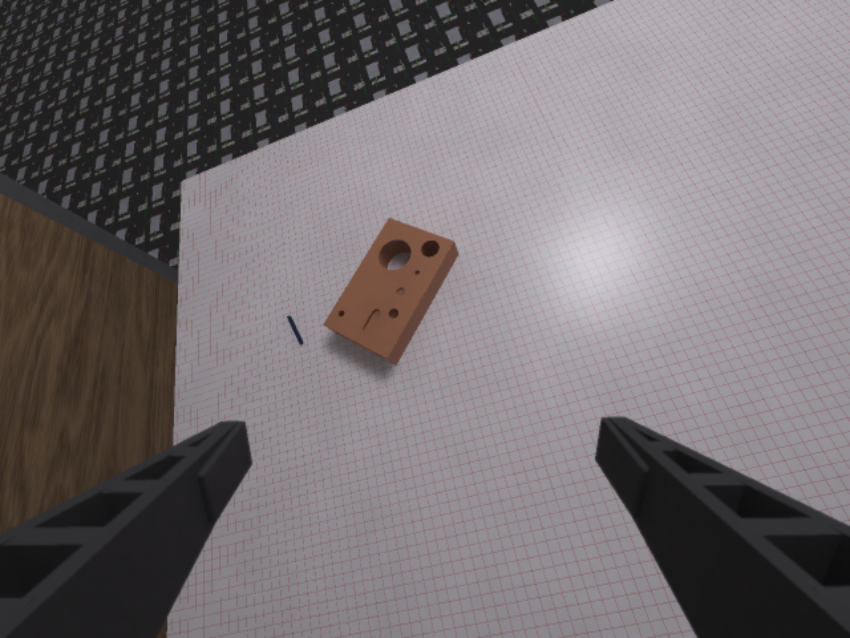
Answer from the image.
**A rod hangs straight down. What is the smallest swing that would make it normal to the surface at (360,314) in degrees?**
1

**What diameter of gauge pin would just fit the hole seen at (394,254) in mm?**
36

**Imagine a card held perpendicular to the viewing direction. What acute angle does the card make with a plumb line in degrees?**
65

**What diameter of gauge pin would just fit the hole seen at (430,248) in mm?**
19

